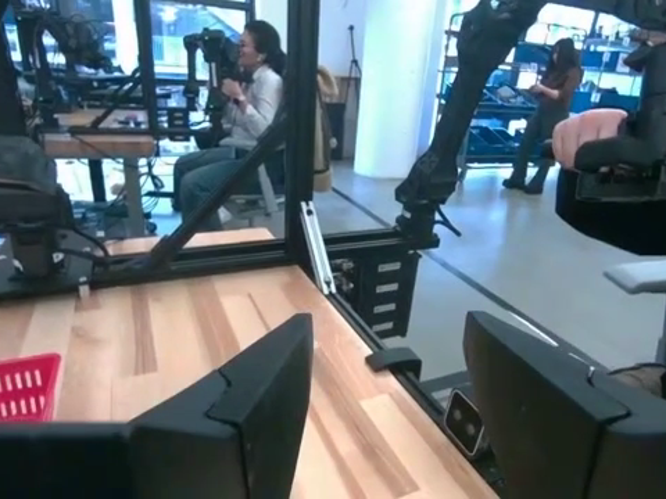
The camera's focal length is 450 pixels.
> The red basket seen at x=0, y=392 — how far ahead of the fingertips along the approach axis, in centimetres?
The red basket seen at x=0, y=392 is 21.7 centimetres ahead.
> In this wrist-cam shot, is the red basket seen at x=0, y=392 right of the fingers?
No.
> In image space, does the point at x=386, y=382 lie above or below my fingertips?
The point at x=386, y=382 appears below the fingertips in the photo.
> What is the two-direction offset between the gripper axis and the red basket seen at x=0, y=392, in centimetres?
It's 31.2 centimetres to the left and 18.5 centimetres down.
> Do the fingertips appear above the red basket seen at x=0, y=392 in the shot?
Yes.
